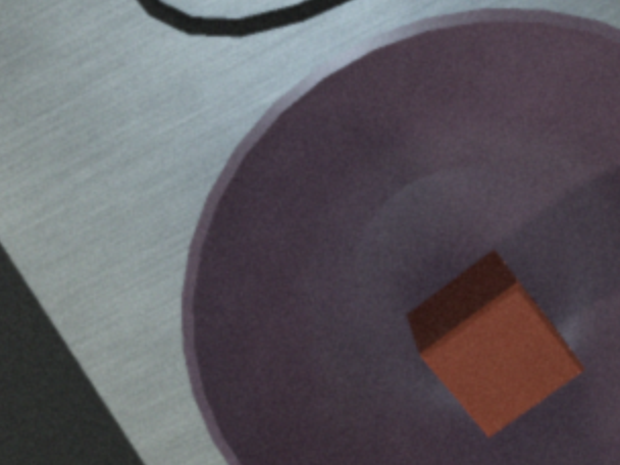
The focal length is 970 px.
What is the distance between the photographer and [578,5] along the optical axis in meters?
0.27

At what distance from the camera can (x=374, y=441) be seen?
0.963ft

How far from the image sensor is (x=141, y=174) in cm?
28.4

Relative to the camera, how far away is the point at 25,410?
1.002 feet

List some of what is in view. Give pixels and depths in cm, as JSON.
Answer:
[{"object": "bowl", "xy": [421, 202], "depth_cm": 28.4}, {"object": "cube", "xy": [492, 343], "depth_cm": 26.1}]

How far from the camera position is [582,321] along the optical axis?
0.29m
